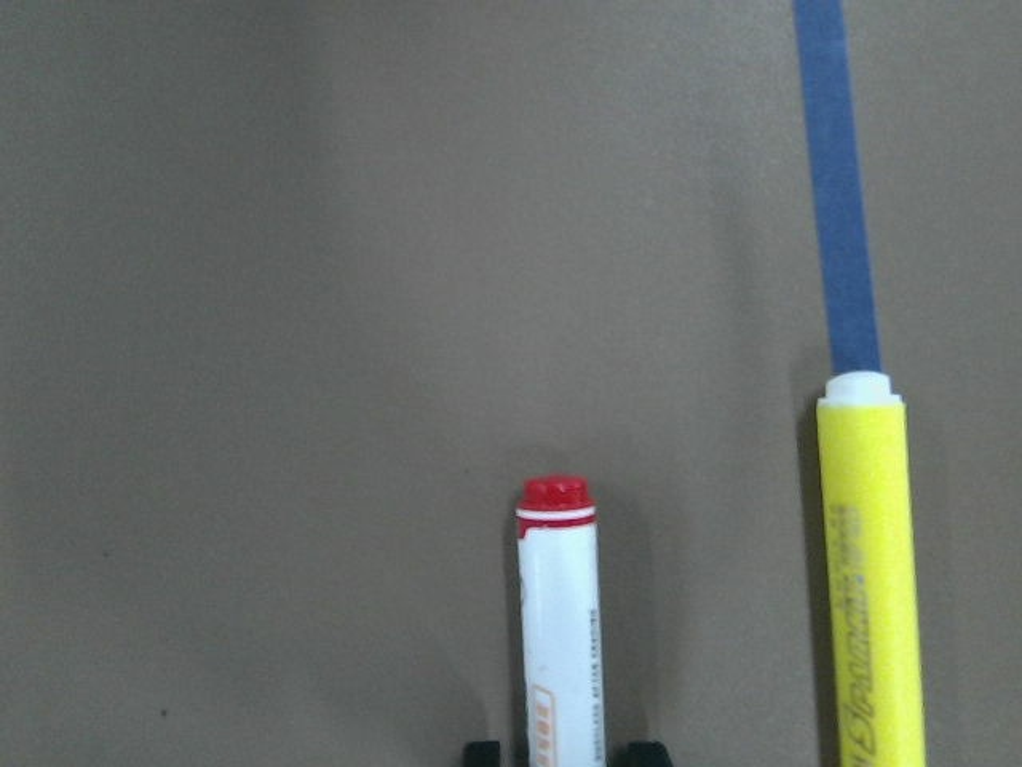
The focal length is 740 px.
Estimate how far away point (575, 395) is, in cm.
15.4
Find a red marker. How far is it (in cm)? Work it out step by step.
Location: (559, 638)
Edge pixels: (521, 623), (599, 620)
Size in pixels = sqrt((599 - 521)^2 + (623 - 620)^2) = 78 px
Actual size ≈ 1.5 cm
Depth = focal length * actual size / size in pixels = 740 * 1.5 / 78 = 14.2 cm
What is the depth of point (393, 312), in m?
0.156
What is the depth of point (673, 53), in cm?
15.3
